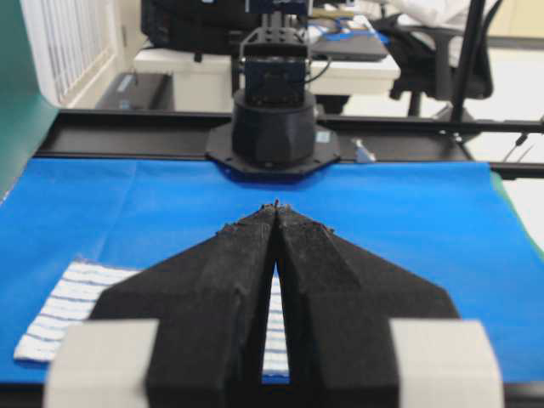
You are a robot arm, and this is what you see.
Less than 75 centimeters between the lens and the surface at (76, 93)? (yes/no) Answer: No.
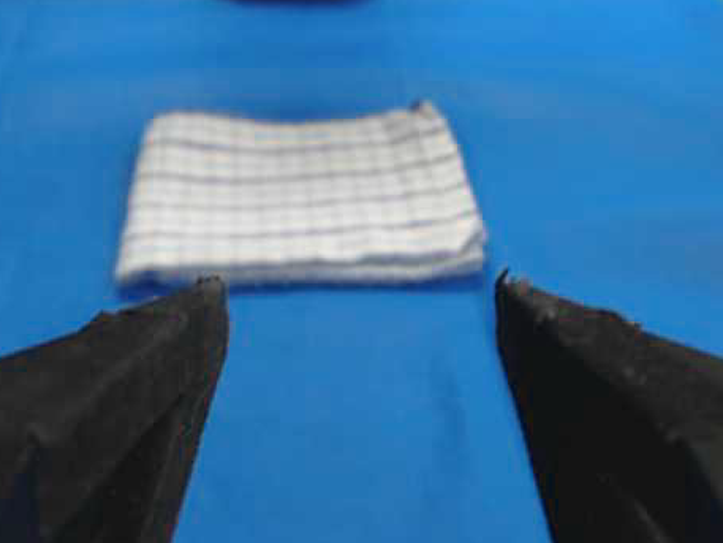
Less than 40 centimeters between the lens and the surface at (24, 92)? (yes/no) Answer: No.
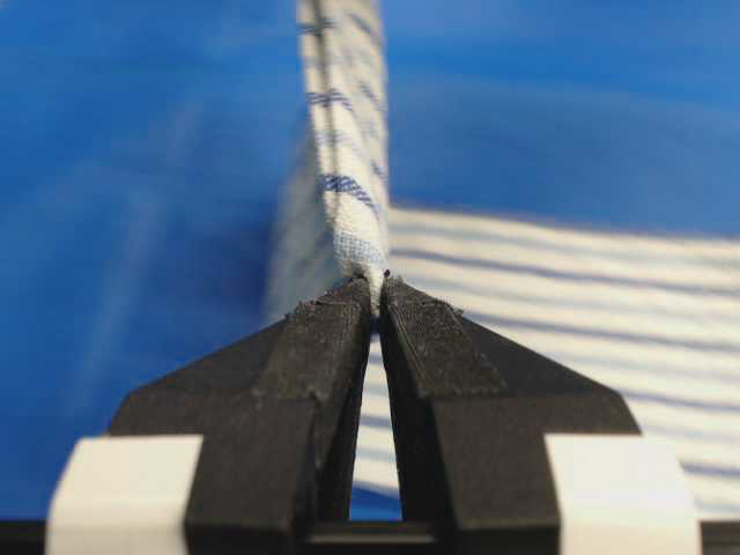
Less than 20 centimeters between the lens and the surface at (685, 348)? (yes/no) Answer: No.
